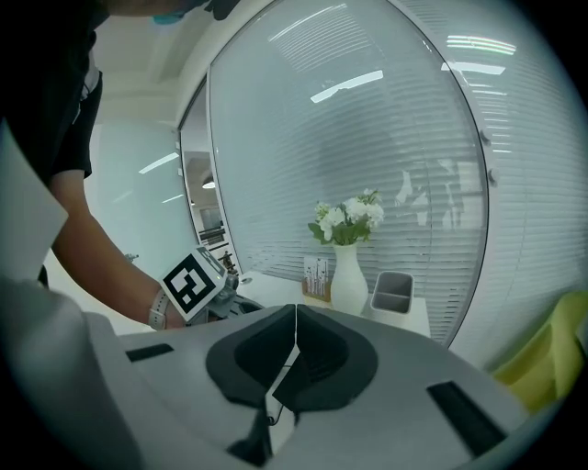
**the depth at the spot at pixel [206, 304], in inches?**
5.2 in from the camera.

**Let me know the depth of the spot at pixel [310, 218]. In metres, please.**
The depth is 0.476 m.

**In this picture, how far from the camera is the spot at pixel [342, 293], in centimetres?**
Close to 31.3 cm.

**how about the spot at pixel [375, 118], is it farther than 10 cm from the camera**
Yes.

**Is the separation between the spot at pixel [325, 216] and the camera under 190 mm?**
No.

